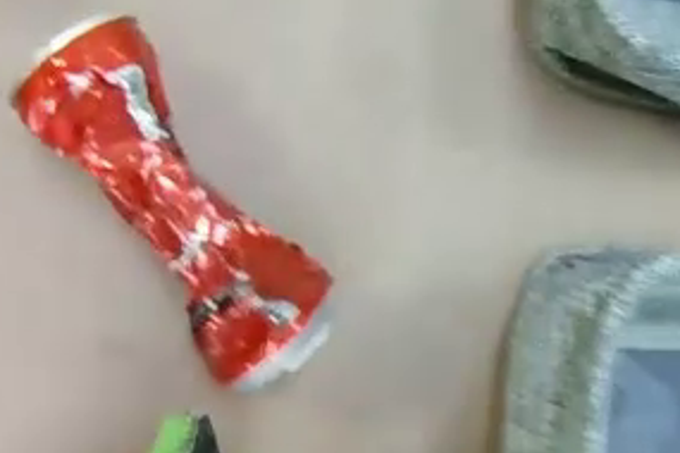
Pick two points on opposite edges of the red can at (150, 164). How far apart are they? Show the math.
Actual span ≈ 12.8 cm
Edges: (57, 39), (299, 364)
Apparent span = √((299 − 57)² + (364 − 39)²) = 405 px
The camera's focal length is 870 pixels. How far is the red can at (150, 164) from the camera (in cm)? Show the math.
Distance from the camera = focal length × actual span / apparent span = 870 × 12.8 / 405 = 27.5 cm
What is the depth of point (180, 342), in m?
0.301
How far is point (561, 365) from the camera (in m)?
0.266
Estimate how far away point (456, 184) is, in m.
0.318
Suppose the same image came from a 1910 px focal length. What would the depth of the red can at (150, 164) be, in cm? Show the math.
Distance from the camera = focal length × actual span / apparent span = 1910 × 12.8 / 405 = 60.4 cm
